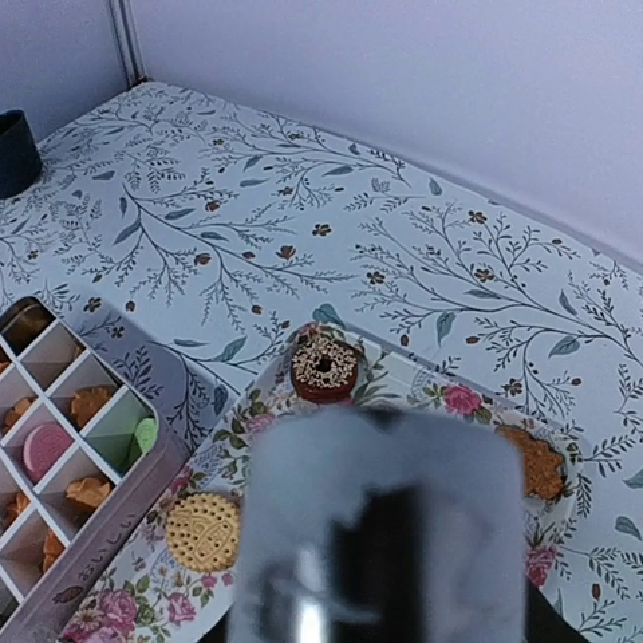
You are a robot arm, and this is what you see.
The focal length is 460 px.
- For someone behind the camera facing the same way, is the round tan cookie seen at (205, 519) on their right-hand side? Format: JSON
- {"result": "no"}
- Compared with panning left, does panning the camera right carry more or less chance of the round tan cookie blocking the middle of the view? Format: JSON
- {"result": "less"}
